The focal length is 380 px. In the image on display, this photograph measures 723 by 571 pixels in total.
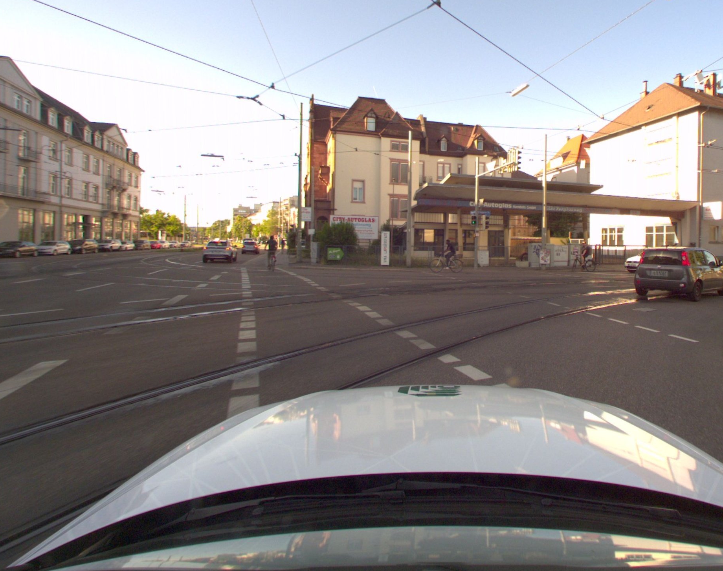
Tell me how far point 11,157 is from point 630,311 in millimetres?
53040

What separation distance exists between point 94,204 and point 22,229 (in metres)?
14.7

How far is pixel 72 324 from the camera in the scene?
7.84m

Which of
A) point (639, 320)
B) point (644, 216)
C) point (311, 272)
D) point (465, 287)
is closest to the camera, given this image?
point (639, 320)

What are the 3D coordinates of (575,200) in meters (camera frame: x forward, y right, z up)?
(24.05, 14.97, 5.77)

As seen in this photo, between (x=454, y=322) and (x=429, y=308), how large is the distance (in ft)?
5.09

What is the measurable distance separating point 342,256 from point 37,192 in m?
39.1

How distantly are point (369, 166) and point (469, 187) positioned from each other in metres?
21.1

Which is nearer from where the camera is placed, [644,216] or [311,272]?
[311,272]

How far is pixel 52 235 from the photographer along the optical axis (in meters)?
48.9

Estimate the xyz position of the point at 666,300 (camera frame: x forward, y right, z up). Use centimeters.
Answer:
(925, 830, -47)

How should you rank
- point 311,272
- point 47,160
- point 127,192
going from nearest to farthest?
point 311,272 < point 47,160 < point 127,192

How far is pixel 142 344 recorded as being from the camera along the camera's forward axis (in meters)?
5.99

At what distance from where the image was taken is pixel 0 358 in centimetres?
566

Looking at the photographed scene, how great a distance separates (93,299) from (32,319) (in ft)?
7.03

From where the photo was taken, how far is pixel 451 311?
826 centimetres

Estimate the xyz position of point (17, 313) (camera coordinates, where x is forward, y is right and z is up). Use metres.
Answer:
(8.90, -6.64, -0.47)

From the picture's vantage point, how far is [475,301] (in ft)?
31.3

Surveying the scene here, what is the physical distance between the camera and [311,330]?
671 cm

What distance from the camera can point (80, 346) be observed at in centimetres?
610

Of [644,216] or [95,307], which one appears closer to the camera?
[95,307]

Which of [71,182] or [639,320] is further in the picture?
[71,182]

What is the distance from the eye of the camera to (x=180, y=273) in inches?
719
